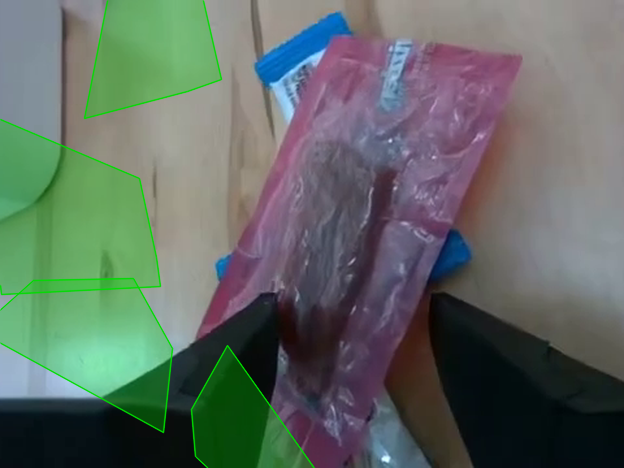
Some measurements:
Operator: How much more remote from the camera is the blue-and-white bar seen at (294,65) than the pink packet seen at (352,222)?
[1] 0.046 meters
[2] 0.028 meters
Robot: 2
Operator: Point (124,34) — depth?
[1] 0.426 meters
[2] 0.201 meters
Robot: 2
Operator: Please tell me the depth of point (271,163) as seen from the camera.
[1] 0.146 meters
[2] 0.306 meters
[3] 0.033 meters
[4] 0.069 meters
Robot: 1
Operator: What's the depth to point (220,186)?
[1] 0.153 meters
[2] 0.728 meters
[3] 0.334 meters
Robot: 1
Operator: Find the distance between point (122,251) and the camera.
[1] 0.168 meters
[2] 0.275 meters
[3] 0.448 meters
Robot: 1
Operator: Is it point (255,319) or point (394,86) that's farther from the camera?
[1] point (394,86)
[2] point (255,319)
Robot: 1
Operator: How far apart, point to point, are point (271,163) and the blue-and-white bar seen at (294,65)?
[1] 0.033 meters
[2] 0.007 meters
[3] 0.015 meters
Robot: 1
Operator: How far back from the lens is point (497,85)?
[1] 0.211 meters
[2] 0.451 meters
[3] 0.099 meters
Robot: 3
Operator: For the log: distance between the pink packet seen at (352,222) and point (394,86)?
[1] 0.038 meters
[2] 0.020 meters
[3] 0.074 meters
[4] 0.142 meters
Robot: 1
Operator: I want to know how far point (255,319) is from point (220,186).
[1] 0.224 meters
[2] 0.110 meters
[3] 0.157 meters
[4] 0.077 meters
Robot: 4
